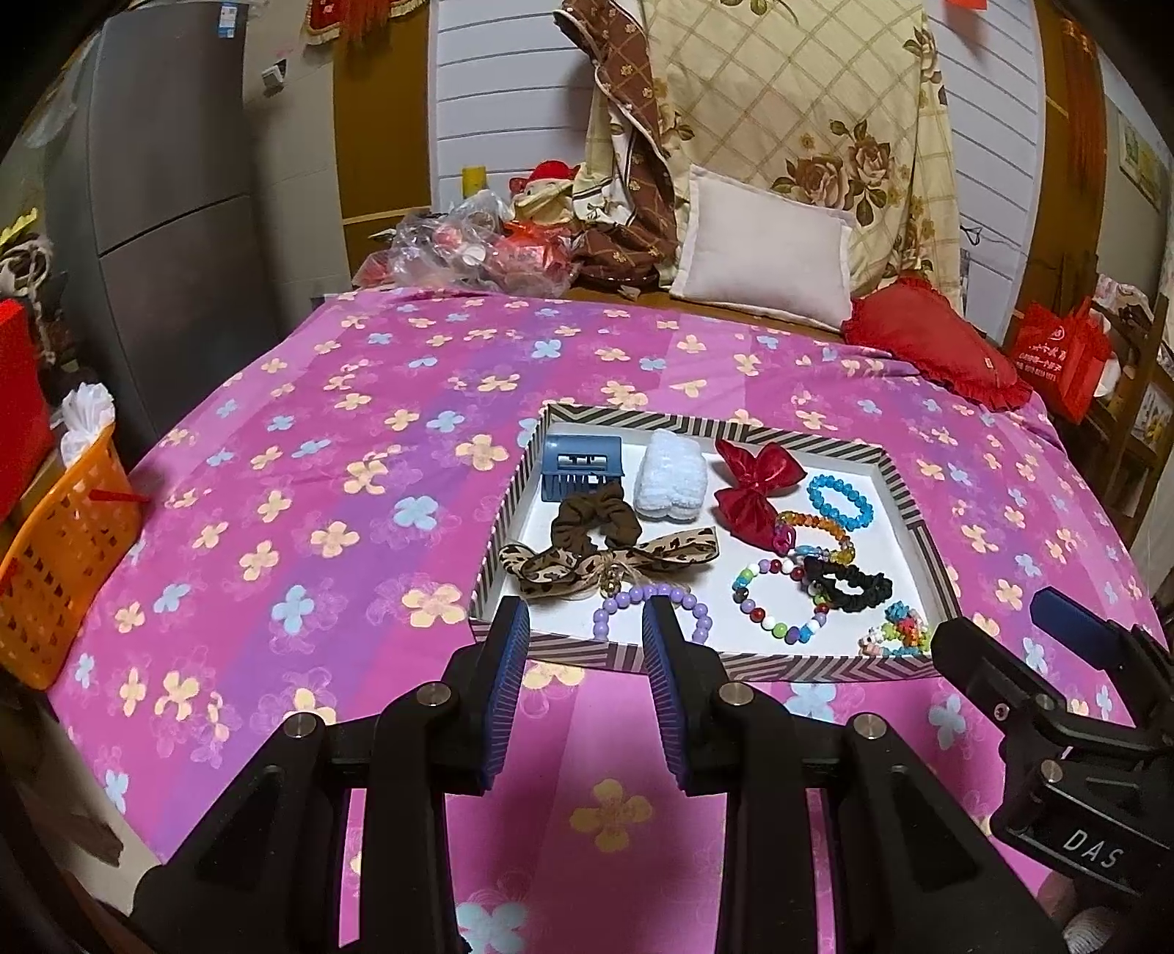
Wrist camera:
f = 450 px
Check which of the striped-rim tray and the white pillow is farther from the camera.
The white pillow.
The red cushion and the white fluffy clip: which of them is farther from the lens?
The red cushion.
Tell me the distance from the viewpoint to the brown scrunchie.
0.326 metres.
